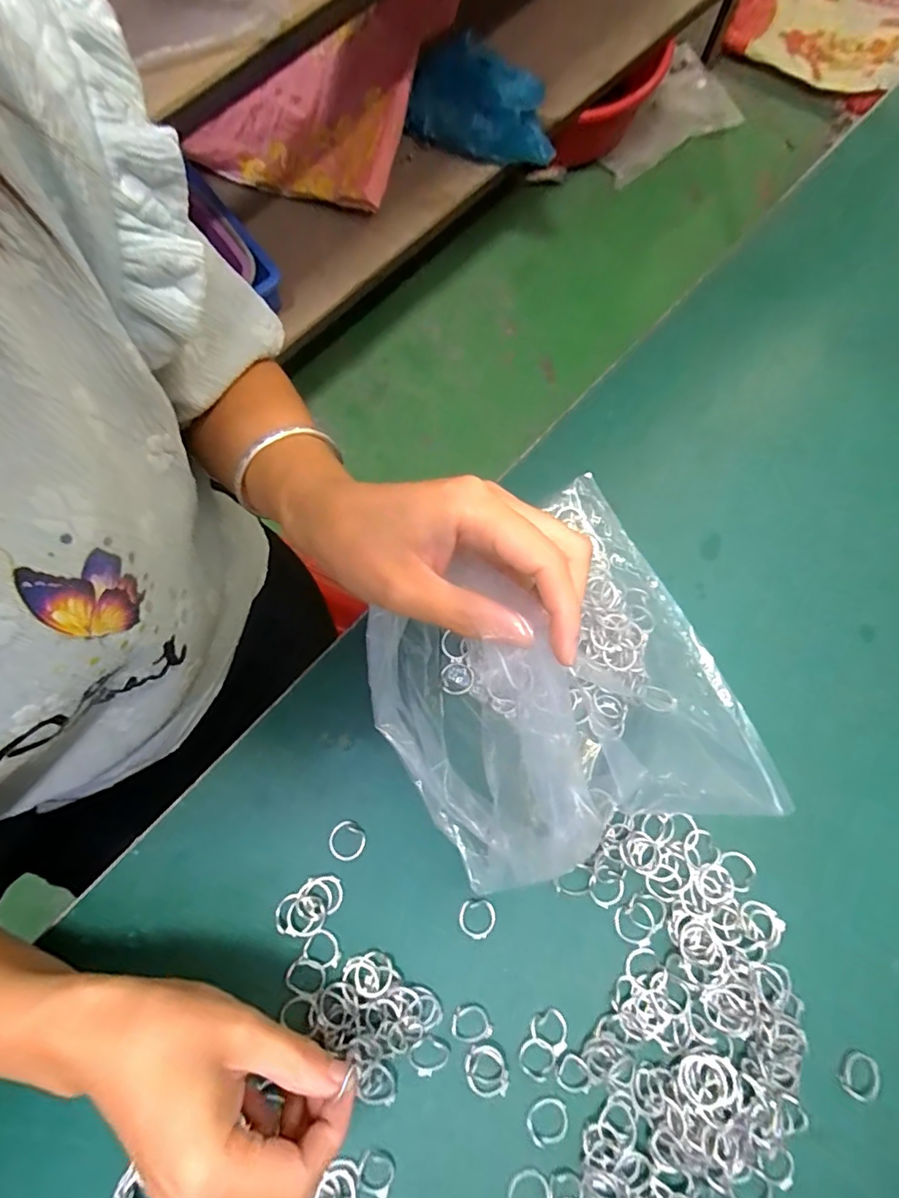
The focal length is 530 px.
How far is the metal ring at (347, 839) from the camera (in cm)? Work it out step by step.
Edge pixels: (347, 820), (347, 863)
Physical size ~ 2.5 cm
Apparent size = 863 - 820 = 43 px
Depth = focal length * physical size / apparent size = 530 * 2.5 / 43 = 30.8 cm
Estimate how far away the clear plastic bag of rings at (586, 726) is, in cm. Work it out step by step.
Edge pixels: (577, 478), (780, 817)
Physical size ~ 21.2 cm
Apparent size = sqrt((780 - 577)**2 + (817 - 478)**2) = 395 px
Depth = focal length * physical size / apparent size = 530 * 21.2 / 395 = 28.4 cm
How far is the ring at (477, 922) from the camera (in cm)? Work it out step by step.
Edge pixels: (477, 898), (477, 941)
Physical size ~ 2.4 cm
Apparent size = 941 - 898 = 43 px
Depth = focal length * physical size / apparent size = 530 * 2.4 / 43 = 29.6 cm
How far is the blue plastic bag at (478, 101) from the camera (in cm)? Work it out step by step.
Edge pixels: (408, 101), (543, 101)
Physical size ~ 23.8 cm
Apparent size = 543 - 408 = 135 px
Depth = focal length * physical size / apparent size = 530 * 23.8 / 135 = 93.4 cm
